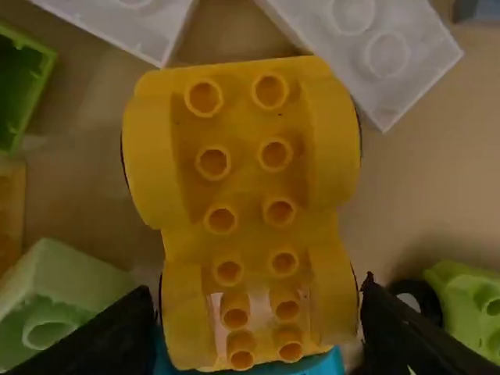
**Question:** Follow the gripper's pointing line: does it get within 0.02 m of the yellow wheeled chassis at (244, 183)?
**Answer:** no

